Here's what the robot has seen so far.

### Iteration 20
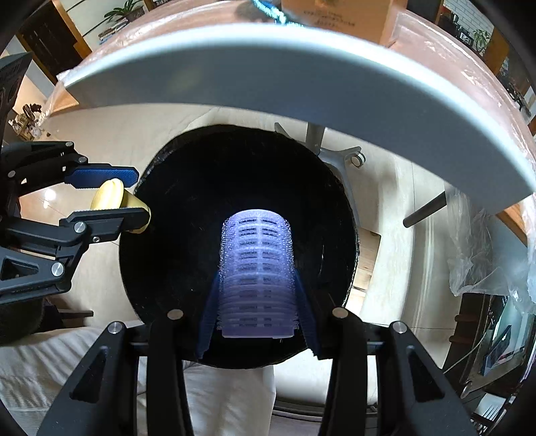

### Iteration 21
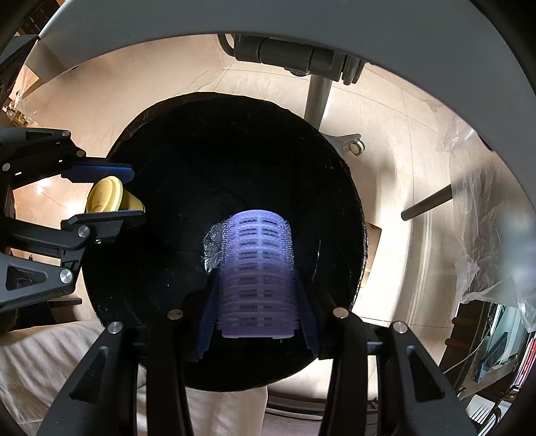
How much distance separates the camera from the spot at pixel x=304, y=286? Close to 9.8 centimetres.
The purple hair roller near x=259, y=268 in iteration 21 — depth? Its depth is about 10.2 centimetres.
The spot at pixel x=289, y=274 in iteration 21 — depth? About 10.6 centimetres.
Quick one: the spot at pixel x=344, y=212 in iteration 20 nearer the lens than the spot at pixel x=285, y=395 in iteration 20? yes
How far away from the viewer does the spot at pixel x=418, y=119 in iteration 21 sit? Maybe 85.7 centimetres.
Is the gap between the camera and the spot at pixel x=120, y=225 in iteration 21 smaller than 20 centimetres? yes
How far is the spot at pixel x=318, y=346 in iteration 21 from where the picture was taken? It's about 6.5 centimetres away.
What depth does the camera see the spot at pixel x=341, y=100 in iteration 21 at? Its depth is about 87.0 centimetres.
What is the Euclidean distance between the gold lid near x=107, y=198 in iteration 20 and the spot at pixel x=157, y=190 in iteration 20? Roughly 8.0 centimetres in a straight line.
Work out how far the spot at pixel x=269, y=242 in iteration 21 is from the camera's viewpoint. The spot at pixel x=269, y=242 in iteration 21 sits about 11.0 centimetres away.
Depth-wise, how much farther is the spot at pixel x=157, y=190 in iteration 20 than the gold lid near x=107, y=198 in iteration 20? 7.8 centimetres farther.
